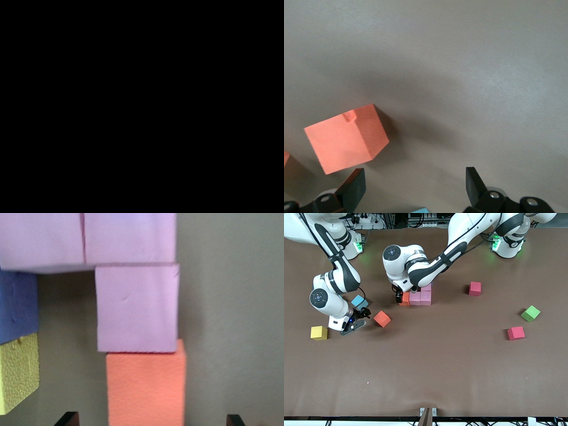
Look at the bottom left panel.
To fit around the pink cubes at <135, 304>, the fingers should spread 6 cm.
